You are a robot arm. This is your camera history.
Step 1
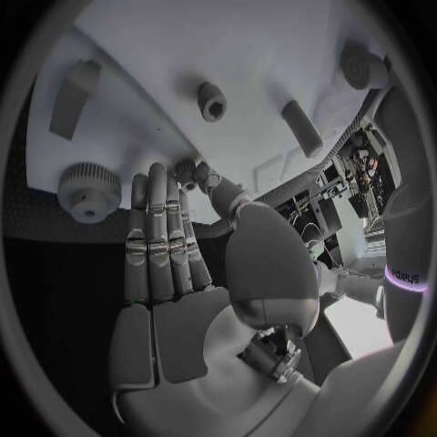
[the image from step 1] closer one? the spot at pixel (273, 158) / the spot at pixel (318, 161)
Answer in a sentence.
It's the spot at pixel (273, 158).
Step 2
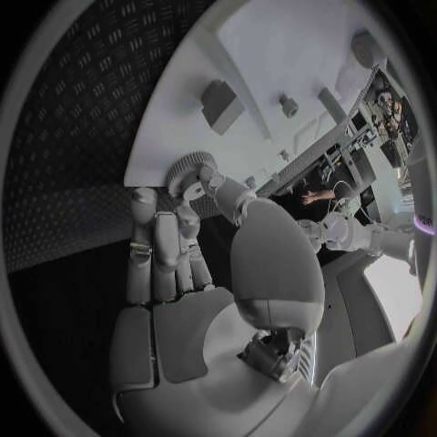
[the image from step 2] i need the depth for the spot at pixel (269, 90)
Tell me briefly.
Estimated at 6.8 centimeters.
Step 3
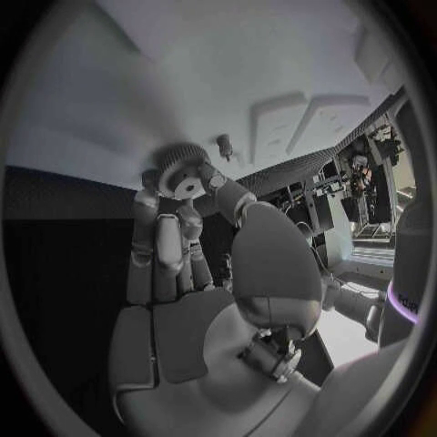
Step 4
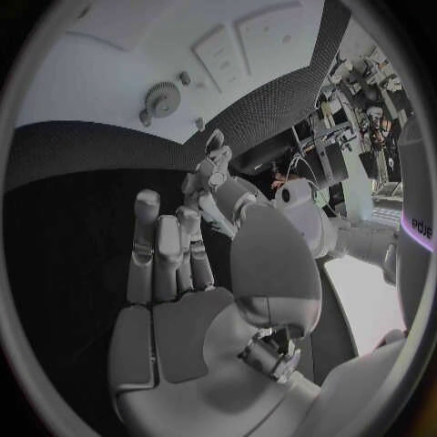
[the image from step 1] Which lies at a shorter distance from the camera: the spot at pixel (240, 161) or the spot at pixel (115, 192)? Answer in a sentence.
That's the spot at pixel (115, 192).
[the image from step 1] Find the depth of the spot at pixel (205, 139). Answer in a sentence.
That's 8.3 centimeters.
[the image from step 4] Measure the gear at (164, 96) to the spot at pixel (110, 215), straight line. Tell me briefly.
Looks like 26.2 centimeters.
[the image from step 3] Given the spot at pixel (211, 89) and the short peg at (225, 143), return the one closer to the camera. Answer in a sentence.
It looks like the spot at pixel (211, 89) is nearer.
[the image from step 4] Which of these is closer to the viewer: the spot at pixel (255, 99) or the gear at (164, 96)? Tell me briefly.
The gear at (164, 96), by the look of it.
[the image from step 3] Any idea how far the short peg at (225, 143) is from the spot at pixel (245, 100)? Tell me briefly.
About 4.0 centimeters.
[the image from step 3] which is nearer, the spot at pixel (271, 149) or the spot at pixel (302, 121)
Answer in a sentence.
That would be the spot at pixel (302, 121).
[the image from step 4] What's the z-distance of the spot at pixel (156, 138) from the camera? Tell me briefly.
25.5 centimeters.
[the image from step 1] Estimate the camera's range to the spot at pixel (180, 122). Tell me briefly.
Depth: 6.3 centimeters.
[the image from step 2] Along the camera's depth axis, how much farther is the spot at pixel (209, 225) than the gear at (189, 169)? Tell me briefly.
29.2 centimeters more distance.
